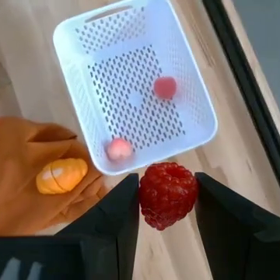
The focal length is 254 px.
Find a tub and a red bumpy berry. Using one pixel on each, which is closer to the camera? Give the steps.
Tub: pixel (134, 85), depth ~ 37.5 cm
Red bumpy berry: pixel (166, 193), depth ~ 9.1 cm
Compare the depths: 9.1 < 37.5
Answer: red bumpy berry
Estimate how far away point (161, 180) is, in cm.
9.3
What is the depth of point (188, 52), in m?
0.294
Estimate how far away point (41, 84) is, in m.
0.377
